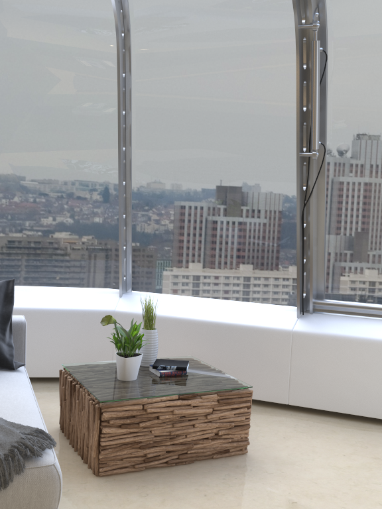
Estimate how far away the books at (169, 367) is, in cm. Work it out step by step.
Endpoints: (149, 367), (187, 368)
Actual size ≈ 24.4 cm
Apparent size = √((187 - 149)² + (368 - 367)²) = 38 px
Focal length ≈ 590 px
Distance = focal length · actual size / apparent size = 590 · 24.4 / 38 = 378.8 cm
